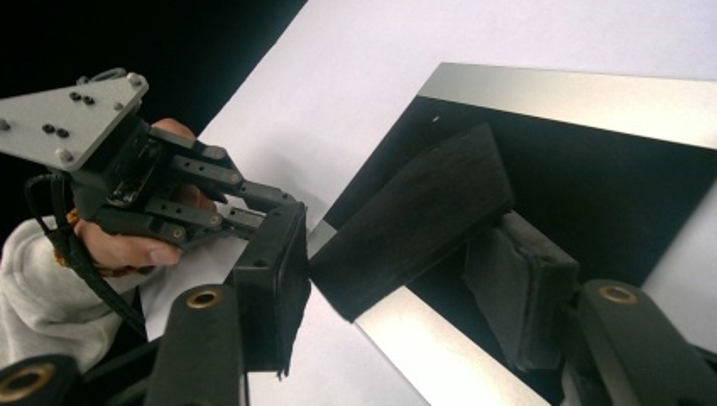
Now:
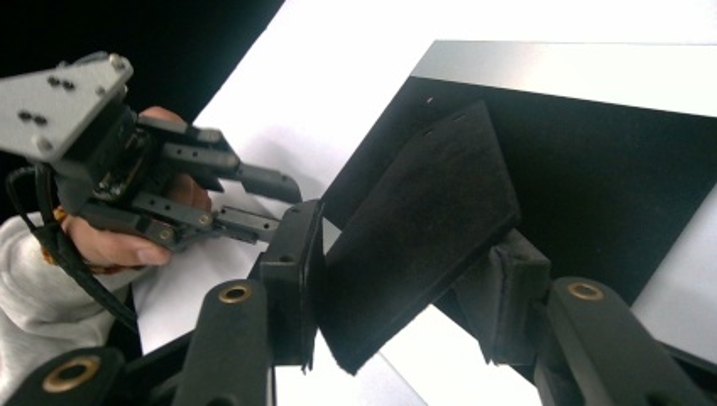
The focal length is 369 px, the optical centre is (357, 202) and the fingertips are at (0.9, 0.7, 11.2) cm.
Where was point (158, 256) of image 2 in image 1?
[170, 256]
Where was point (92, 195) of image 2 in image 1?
[106, 202]
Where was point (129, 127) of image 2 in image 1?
[142, 139]
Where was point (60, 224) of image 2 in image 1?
[72, 227]
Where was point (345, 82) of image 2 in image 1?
[354, 98]
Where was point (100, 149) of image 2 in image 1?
[116, 160]
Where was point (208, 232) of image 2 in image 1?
[218, 232]
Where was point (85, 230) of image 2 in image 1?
[97, 234]
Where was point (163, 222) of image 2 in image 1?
[174, 224]
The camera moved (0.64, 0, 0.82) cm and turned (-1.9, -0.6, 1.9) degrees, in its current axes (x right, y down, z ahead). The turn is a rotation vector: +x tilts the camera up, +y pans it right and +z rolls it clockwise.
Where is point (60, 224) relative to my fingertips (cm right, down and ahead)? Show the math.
Same point in image 1: (72, 227)
Lens distortion: small
With the camera's turn undone = (72, 227) rotated by (1.9, 0.6, -1.9) degrees = (79, 224)
Shift in x = 79 - 60 = 19 px
Pixels from centre = 79 - 357 = -278 px
Depth = (focal length * move right - pixels from centre * move ahead) / shift = (369 * 0.64 - (-278) * 0.82) / 19 = (236.16 - (-227.96)) / 19 = 464.12 / 19 = 24.4 cm
Right of the camera ≈ -19.9 cm
Down from the camera ≈ 1.4 cm
Offset = (right, down, depth) - fingertips = (-19.9, 1.4, 24.4) - (0.9, 0.7, 11.2) = (-20.8, 0.7, 13.2) cm
Between the fingers? no
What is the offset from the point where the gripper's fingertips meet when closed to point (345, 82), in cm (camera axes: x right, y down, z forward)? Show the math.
Same point in image 1: (354, 98)
Lens distortion: small
With the camera's turn undone = (354, 98) rotated by (1.9, 0.6, -1.9) degrees = (354, 85)
Shift in x = 354 - 345 = 9 px, too small to triangulate
Depth ≈ 28.3 cm
Right of the camera = (x - centre x) * depth / focal length = (345 - 357) * 28.3 / 369 = -0.9 cm
Down from the camera = (y - centre y) * depth / focal length = (82 - 202) * 28.3 / 369 = -9.2 cm
Offset = (right, down, depth) - fingertips = (-0.9, -9.2, 28.3) - (0.9, 0.7, 11.2) = (-1.8, -9.9, 17.1) cm
Between the fingers? no
